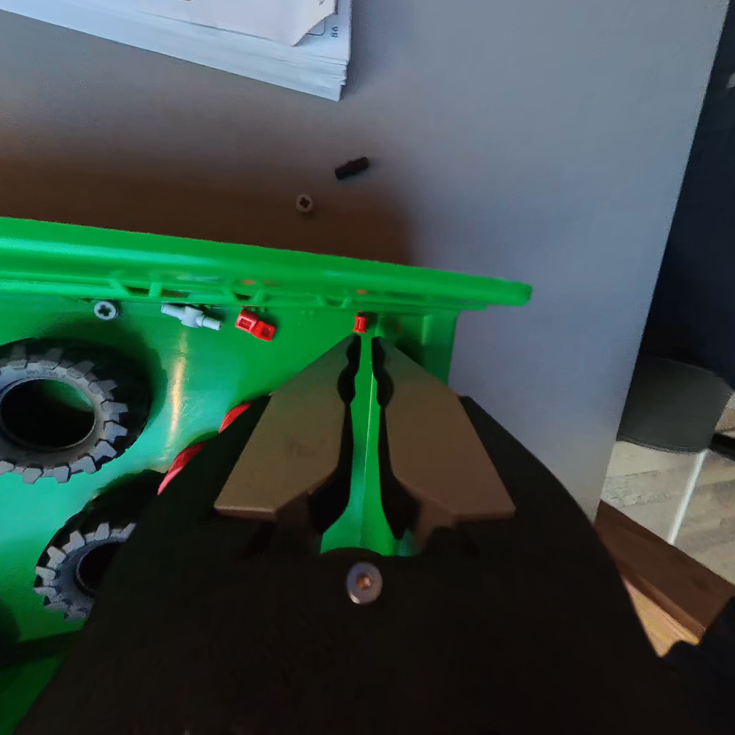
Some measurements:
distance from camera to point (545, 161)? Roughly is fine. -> The distance between the camera and point (545, 161) comes out to 18 centimeters.
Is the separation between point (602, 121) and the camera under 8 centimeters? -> No
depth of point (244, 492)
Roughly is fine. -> The depth of point (244, 492) is 7 centimeters.
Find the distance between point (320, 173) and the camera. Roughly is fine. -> The z-distance from the camera to point (320, 173) is 15 centimeters.
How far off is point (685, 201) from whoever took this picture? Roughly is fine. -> Along the camera's viewing axis, point (685, 201) is 24 centimeters out.
